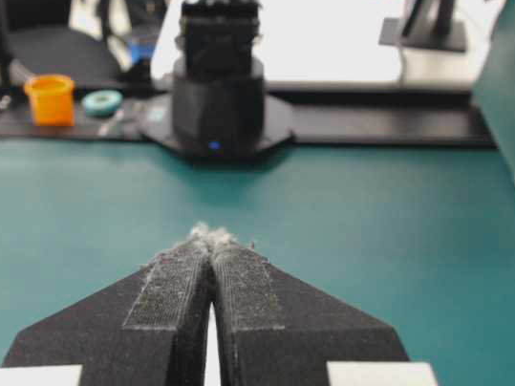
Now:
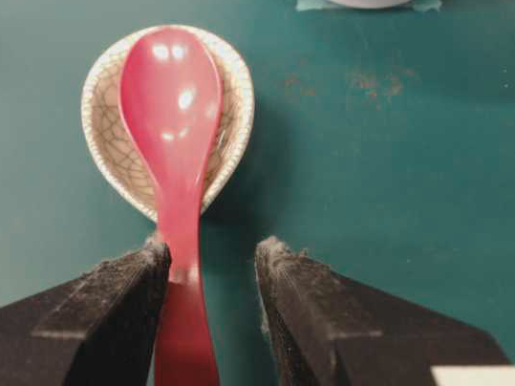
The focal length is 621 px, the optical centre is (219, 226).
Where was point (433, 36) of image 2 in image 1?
out of view
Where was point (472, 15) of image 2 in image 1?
out of view
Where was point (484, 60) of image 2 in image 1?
out of view
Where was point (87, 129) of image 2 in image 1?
out of view
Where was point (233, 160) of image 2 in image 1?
out of view
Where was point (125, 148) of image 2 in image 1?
out of view
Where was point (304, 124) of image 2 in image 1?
out of view
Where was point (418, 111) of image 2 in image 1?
out of view
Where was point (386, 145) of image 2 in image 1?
out of view
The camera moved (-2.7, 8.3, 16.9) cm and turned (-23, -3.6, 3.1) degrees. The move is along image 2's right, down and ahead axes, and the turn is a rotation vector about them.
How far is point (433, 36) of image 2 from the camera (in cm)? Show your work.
Match in image 1: out of view, so can't triangulate
Depth ≈ 28.4 cm
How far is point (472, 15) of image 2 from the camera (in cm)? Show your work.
Match in image 1: out of view, so can't triangulate
Depth ≈ 29.0 cm
